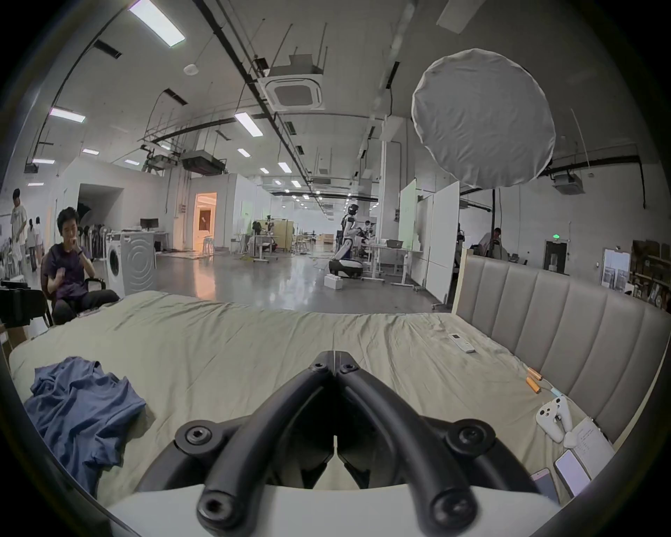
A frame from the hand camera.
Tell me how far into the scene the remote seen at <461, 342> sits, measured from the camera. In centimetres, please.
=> Approx. 67.7 cm.
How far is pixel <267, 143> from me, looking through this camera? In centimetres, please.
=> Approx. 594.6 cm.
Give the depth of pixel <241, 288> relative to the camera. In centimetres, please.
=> Approx. 301.5 cm.
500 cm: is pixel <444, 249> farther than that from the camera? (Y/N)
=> N.
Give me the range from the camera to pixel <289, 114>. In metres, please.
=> Approx. 5.140 m.
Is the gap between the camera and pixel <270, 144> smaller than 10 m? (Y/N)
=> Y.
